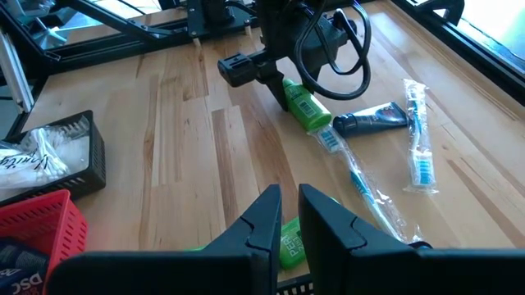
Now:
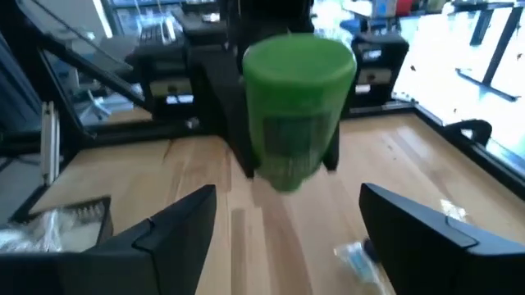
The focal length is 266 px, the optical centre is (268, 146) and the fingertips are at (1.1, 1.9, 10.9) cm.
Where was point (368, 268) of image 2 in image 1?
[336, 141]
